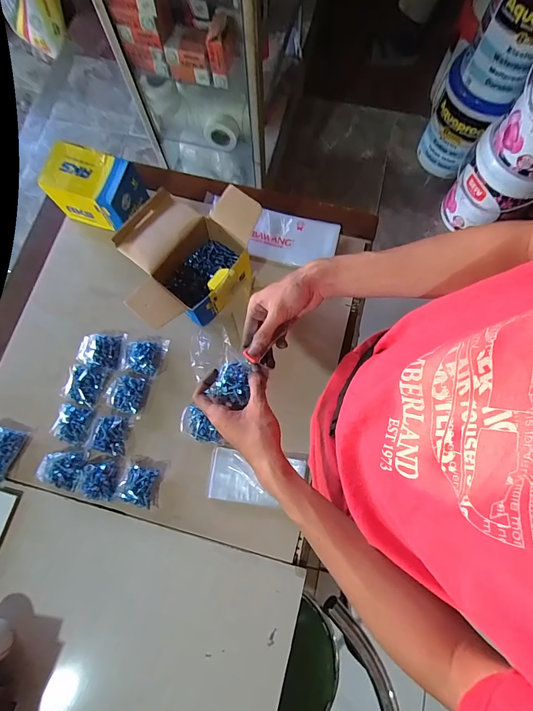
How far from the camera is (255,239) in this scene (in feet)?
2.287

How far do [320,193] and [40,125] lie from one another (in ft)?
4.503

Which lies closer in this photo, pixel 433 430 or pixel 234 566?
pixel 433 430

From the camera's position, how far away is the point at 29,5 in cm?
178.3

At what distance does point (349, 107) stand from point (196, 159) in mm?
872

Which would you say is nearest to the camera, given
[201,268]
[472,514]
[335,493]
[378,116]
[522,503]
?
[522,503]

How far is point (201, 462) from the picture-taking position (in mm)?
603

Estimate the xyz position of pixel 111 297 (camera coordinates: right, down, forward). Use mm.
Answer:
(-291, -110, 667)

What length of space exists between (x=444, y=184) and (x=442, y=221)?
23.6 centimetres

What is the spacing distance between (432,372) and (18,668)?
731 mm

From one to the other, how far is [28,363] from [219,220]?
441 millimetres

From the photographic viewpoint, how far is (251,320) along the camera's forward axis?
468mm

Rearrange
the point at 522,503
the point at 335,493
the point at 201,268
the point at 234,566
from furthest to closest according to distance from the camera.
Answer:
the point at 201,268
the point at 234,566
the point at 335,493
the point at 522,503

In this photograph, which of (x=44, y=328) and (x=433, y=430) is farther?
(x=44, y=328)

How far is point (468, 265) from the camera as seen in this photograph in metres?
0.377

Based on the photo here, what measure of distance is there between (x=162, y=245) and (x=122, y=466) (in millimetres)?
379

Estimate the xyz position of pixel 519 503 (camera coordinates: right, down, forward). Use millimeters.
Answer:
(136, 79, 190)

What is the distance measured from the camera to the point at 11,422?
0.619 m

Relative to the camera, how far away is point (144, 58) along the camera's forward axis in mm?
955

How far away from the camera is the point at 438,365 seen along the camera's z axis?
0.883 feet

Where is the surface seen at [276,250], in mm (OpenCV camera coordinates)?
(20, -205, 693)

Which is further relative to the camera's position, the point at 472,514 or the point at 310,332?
the point at 310,332

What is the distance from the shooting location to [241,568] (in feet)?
1.861
